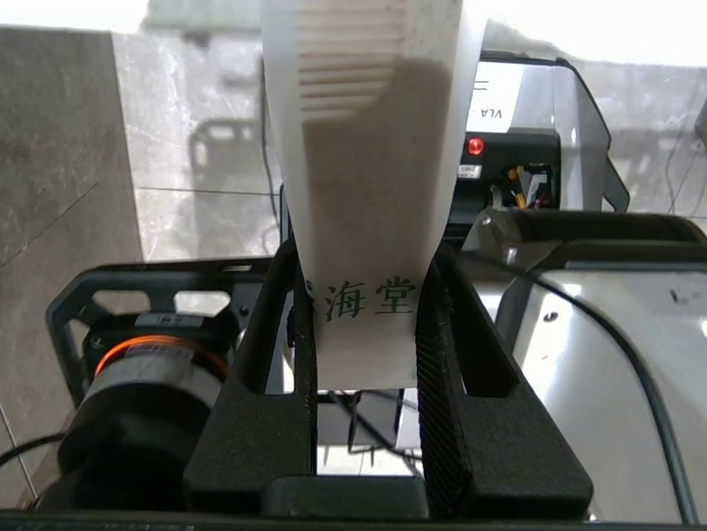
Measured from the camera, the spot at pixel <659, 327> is 27.5 centimetres away.
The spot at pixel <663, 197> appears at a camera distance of 111.4 centimetres.
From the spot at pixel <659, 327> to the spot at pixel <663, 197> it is 100.7 centimetres.
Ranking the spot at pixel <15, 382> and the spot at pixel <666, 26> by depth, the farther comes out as the spot at pixel <15, 382>.
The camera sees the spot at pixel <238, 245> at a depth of 111.5 centimetres.
